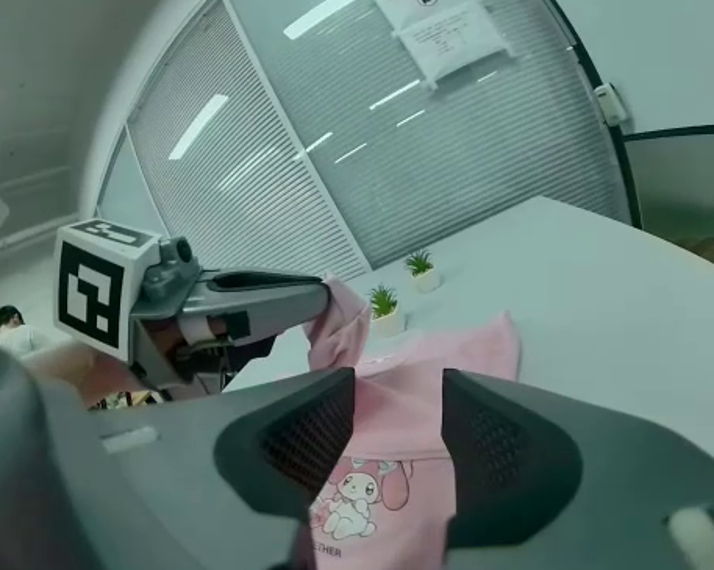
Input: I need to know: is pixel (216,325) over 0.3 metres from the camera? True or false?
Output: false
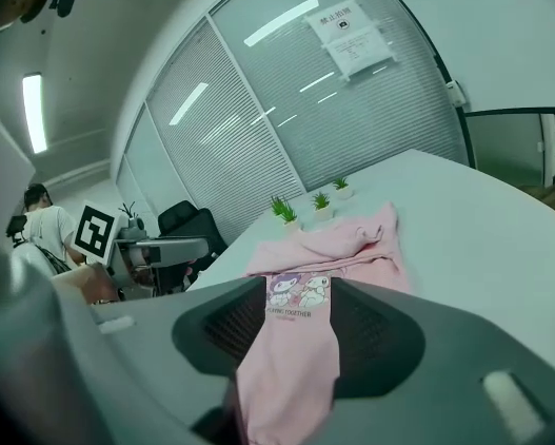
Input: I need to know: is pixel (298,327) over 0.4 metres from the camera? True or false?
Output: false
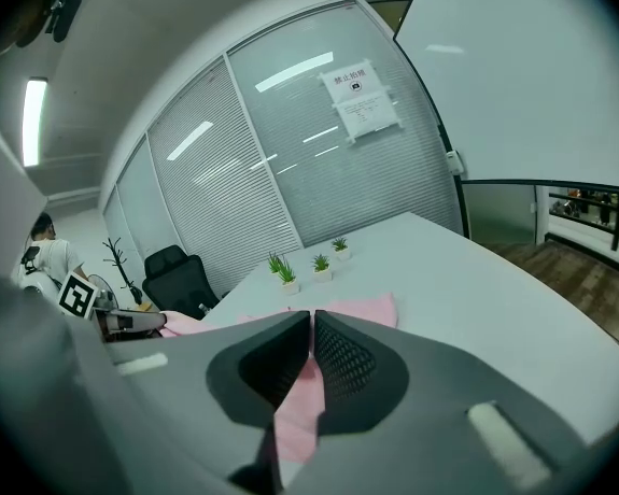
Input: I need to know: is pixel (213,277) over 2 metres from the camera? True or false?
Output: false
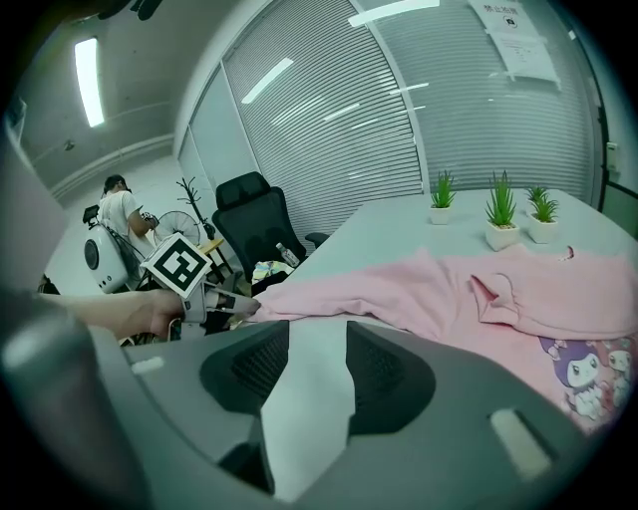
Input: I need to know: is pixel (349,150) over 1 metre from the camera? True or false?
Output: false
